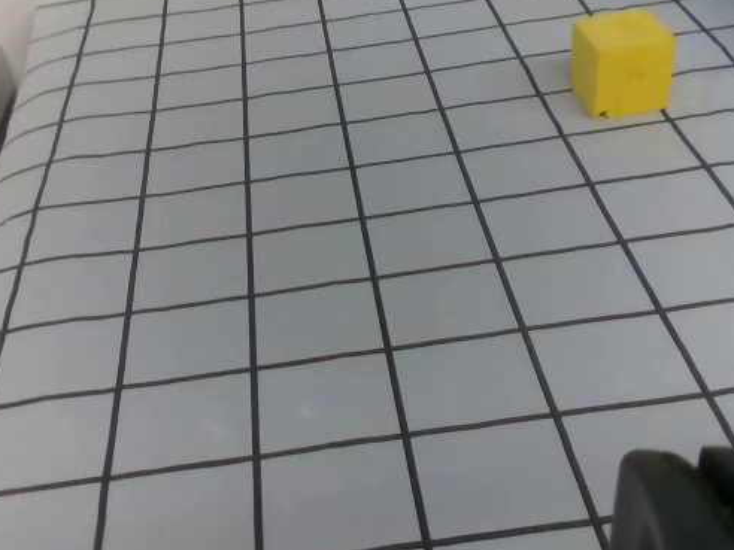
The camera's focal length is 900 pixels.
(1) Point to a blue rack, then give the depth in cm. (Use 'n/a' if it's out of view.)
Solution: n/a
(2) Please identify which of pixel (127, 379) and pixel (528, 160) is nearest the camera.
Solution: Looks like pixel (127, 379).
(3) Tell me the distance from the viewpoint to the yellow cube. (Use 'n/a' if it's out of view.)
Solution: Approximately 43.9 cm.
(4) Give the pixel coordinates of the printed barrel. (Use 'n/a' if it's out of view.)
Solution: n/a
